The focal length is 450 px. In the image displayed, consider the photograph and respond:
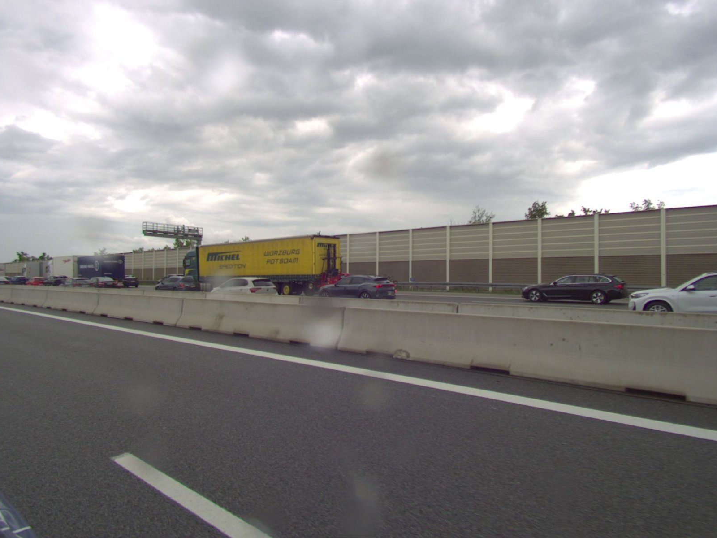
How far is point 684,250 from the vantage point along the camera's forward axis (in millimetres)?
30365

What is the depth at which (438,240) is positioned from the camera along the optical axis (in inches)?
1647

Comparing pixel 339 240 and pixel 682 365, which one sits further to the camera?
pixel 339 240

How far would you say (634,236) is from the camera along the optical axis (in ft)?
105

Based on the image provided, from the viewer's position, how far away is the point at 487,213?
53177 millimetres

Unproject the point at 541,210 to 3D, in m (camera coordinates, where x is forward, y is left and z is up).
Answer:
(50.50, -20.21, 6.33)

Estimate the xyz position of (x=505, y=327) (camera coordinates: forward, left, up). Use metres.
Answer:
(6.62, -2.14, -0.83)

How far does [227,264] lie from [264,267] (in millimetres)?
4497

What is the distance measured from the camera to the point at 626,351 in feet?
18.7

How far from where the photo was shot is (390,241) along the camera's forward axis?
45.1m

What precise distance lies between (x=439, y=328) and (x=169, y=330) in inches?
304

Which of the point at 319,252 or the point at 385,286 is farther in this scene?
the point at 319,252

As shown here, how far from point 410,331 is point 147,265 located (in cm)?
7975

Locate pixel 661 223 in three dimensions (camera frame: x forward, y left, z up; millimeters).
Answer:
(31054, -20441, 3011)

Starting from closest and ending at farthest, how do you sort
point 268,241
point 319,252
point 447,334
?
1. point 447,334
2. point 319,252
3. point 268,241

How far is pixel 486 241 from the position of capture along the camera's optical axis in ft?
128

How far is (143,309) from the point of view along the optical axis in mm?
13784

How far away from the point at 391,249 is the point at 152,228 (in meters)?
33.5

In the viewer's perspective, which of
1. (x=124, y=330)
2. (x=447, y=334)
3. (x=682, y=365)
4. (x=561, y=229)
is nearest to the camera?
(x=682, y=365)

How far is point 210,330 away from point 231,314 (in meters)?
0.72

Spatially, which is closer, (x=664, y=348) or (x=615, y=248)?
(x=664, y=348)

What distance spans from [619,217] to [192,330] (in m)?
31.7

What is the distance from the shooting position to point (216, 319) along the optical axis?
11.2 meters
